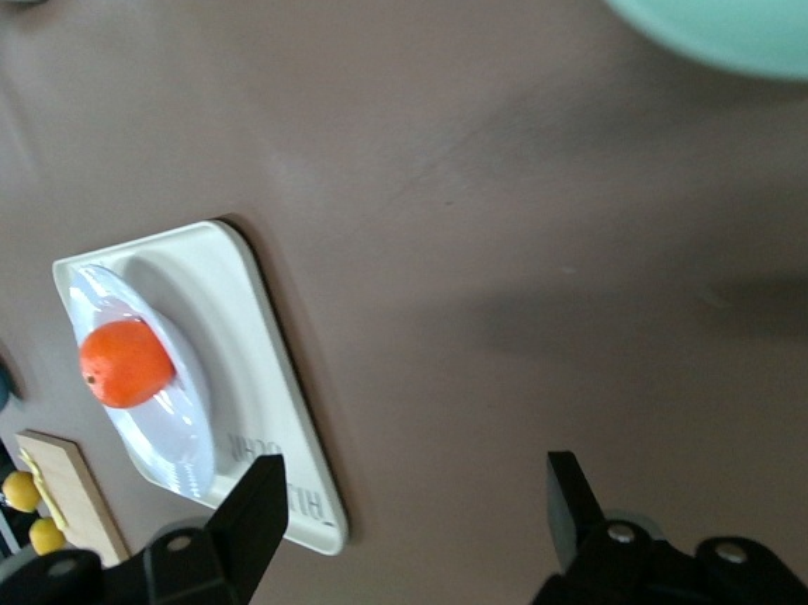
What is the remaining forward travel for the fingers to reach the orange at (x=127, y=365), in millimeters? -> about 291 mm
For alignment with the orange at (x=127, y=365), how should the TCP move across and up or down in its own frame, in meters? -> 0.262 m left; 0.055 m down
